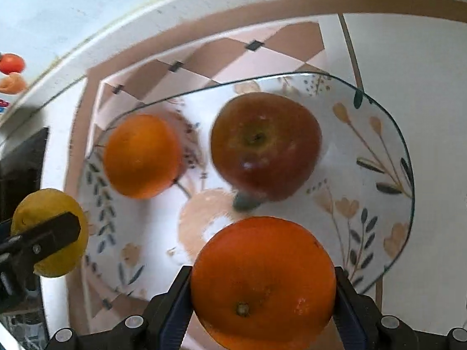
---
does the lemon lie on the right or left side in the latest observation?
left
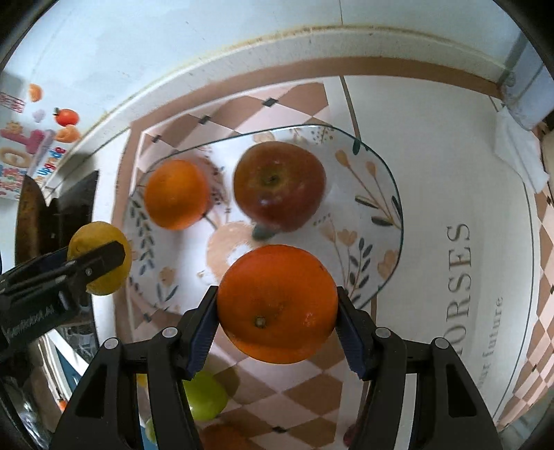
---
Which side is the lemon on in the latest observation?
left
